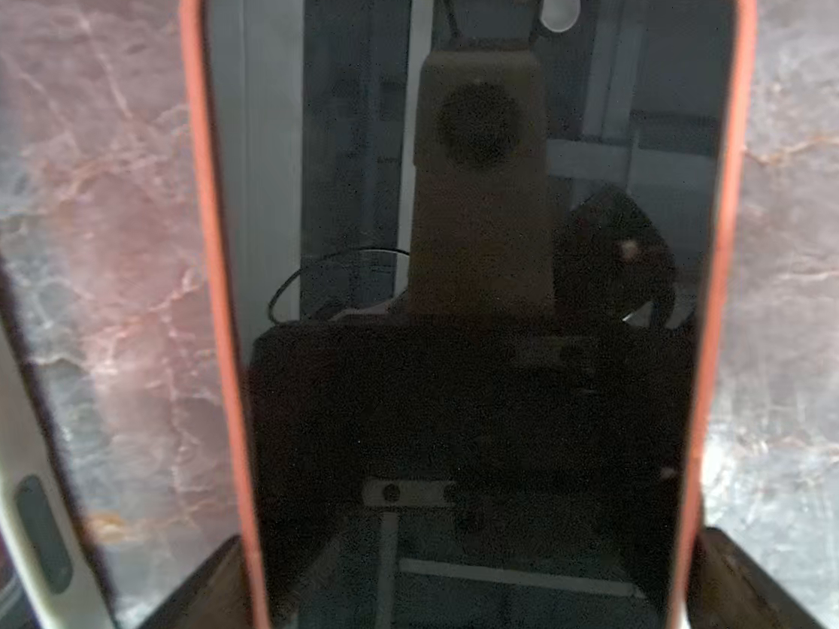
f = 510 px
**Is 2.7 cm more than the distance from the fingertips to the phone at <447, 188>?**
No

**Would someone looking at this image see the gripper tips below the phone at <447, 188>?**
Yes

